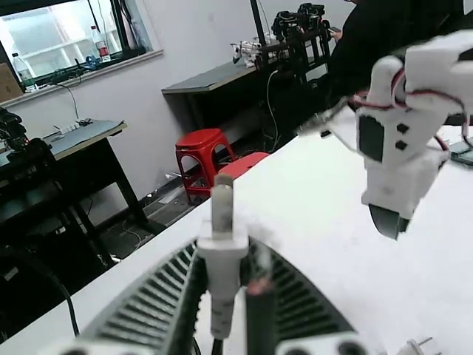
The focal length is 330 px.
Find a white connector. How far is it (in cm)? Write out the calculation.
Position in the image: (222, 240)
Edges: (199, 252), (239, 261)
Span in the image = sqrt((239 - 199)^2 + (261 - 252)^2) = 41 px
True span ≈ 1.4 cm
Depth = focal length * true span / span in the image = 330 * 1.4 / 41 = 11.3 cm
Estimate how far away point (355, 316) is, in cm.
32.7
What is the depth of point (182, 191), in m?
2.351
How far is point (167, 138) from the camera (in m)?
2.325
